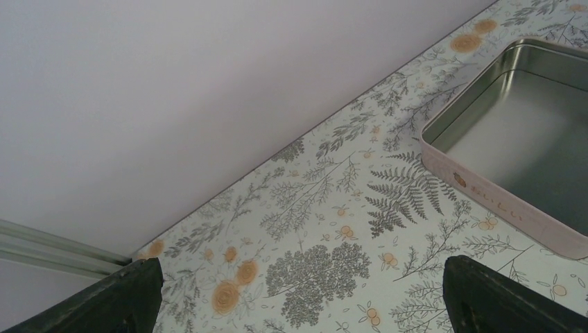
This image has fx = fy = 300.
Input: Which way must you shift to be aligned with the shiny metal tin near (505, 137): left or right?
Output: right
Input: Ignoring left-right and up-down, how far ahead of the fingers along the approach axis is the shiny metal tin near (505, 137) (metres)? Round it.
Output: 0.27
